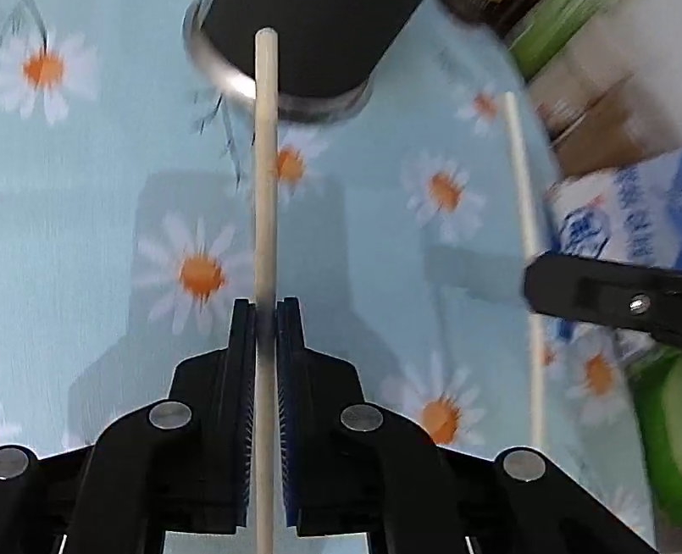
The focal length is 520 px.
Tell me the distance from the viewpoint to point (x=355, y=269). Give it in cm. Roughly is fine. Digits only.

26

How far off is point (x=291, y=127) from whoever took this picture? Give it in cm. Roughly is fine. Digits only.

27

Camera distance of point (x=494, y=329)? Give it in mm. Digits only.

286

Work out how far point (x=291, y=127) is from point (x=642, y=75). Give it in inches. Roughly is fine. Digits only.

12

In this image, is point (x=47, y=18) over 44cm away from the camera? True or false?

False

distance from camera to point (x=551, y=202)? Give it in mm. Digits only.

340

